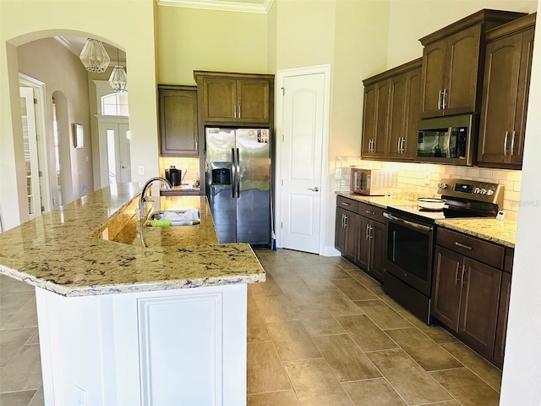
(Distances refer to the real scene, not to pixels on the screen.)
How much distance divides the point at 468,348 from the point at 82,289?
2692 mm

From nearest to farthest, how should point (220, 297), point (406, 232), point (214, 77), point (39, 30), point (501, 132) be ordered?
1. point (220, 297)
2. point (501, 132)
3. point (406, 232)
4. point (39, 30)
5. point (214, 77)

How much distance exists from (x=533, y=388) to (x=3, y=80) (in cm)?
537

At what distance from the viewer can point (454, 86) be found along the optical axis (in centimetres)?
304

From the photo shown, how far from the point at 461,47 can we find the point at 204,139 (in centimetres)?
329

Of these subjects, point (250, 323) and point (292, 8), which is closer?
point (250, 323)

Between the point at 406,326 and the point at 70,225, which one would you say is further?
the point at 406,326

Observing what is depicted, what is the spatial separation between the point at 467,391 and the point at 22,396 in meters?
2.63

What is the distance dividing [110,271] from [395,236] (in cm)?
286

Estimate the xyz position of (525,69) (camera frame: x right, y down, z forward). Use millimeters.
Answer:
(1686, -881, 2436)

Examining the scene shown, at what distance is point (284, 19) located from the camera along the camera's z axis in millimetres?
4914

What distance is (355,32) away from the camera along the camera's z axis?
15.3 feet

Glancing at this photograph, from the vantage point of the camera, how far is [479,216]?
309 centimetres

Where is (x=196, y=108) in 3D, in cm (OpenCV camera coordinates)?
(-107, -137, 535)

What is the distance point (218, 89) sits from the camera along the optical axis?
5.16 m

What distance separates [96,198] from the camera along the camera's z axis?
8.95ft

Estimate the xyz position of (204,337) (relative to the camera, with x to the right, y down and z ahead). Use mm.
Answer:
(-230, 467, 1276)

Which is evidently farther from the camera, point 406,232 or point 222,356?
point 406,232

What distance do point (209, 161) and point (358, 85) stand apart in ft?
7.32

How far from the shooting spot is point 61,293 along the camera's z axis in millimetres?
1021

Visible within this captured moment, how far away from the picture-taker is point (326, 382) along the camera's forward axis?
2303 millimetres

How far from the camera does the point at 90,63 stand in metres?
4.87

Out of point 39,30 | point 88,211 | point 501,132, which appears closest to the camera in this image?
point 88,211
